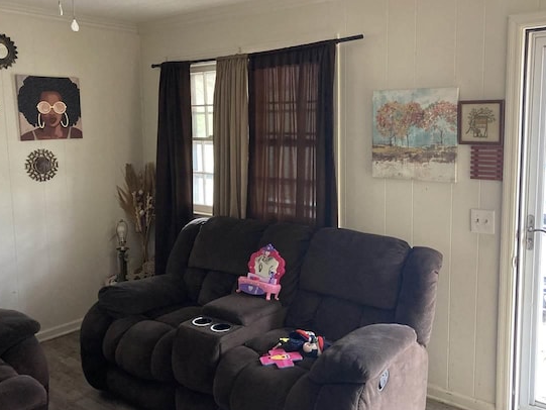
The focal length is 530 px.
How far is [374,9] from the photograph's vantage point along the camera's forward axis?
3.02m

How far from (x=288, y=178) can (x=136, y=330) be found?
1.31m

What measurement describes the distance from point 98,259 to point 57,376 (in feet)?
3.66

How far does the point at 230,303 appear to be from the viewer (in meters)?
2.94

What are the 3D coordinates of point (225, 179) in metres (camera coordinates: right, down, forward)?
(-0.34, -0.19, 3.84)

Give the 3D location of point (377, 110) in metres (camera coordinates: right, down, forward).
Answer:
(0.62, -0.55, 3.05)

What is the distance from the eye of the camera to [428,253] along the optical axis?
2.72m

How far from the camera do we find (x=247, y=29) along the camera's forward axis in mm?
3656

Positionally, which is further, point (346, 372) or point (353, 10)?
point (353, 10)

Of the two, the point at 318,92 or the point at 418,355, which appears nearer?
the point at 418,355

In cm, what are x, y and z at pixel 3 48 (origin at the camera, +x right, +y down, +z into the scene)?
(-184, -107, 364)

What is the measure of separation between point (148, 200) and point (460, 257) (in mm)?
2593

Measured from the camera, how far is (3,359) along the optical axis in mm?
2812

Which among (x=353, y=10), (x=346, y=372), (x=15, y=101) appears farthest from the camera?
(x=15, y=101)

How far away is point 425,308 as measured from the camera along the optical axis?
264 cm

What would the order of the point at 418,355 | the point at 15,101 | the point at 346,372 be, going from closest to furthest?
the point at 346,372 → the point at 418,355 → the point at 15,101

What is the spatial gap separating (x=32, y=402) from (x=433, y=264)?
202cm

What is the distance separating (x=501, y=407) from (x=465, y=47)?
1.94 m

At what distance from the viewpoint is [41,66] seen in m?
3.87

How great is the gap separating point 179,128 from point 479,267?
241cm

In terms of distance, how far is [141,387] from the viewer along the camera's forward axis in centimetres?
294

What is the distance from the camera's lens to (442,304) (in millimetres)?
2982

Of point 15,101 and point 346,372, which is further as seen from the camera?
point 15,101
